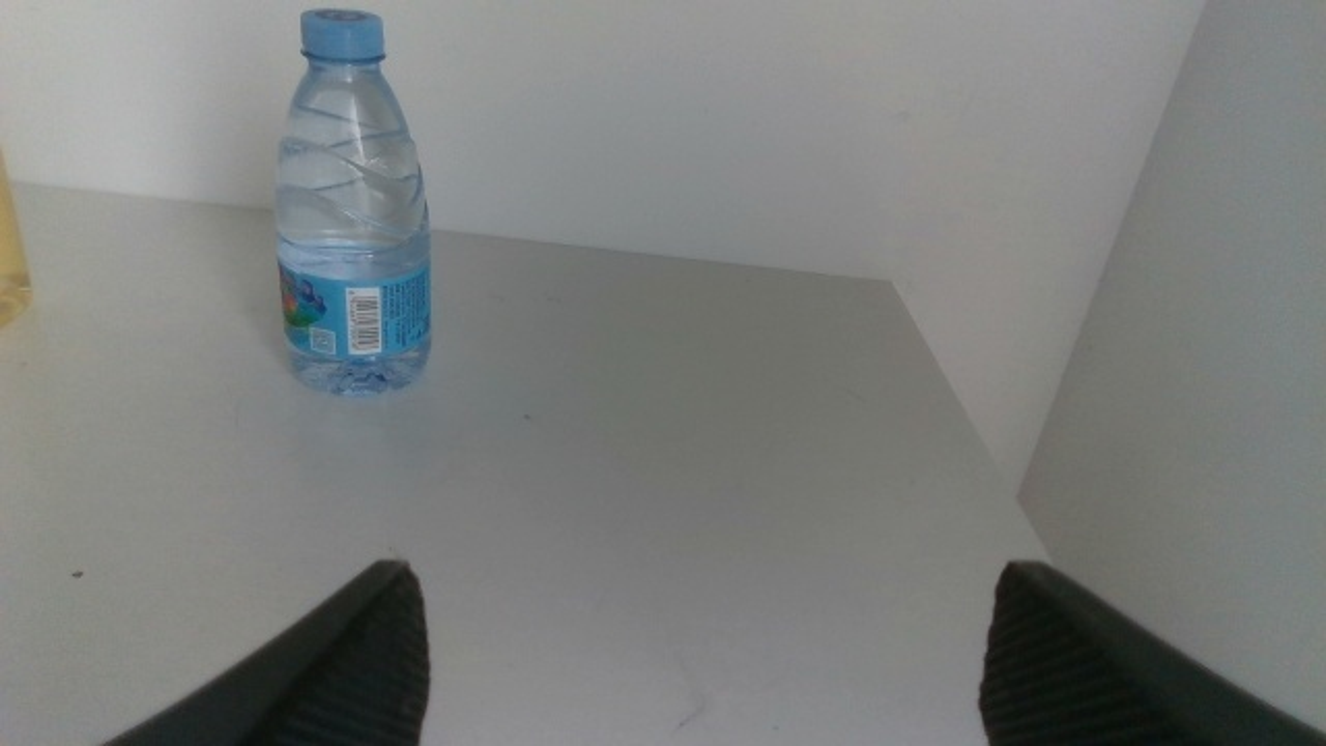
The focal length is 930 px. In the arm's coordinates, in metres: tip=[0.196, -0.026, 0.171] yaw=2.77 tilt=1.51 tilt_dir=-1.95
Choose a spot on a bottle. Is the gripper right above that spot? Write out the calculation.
Bottle: pixel (353, 206)
Spot straight below the gripper: below the image
Error right in the image ≈ -0.138 m
Error up in the image ≈ 0.300 m
Image right, in the arm's axes = (cos(yaw), sin(yaw)) = (cos(2.77), sin(2.77)) = (-0.932, 0.363)
Image up, in the arm's axes = (-sin(yaw), cos(yaw)) = (-0.363, -0.932)
Move = error right × image right + error up × image up = -0.138 × (-0.932, 0.363) + 0.300 × (-0.363, -0.932) = (0.020, -0.330) m
Goal = tip + move = (0.196, -0.026) + (0.020, -0.330) = (0.216, -0.356) m
Length of the move = √(0.020² + (-0.330)²) = 0.331 m
Lined up (within 0.02 m)? 0.331 ≥ 0.02, so no
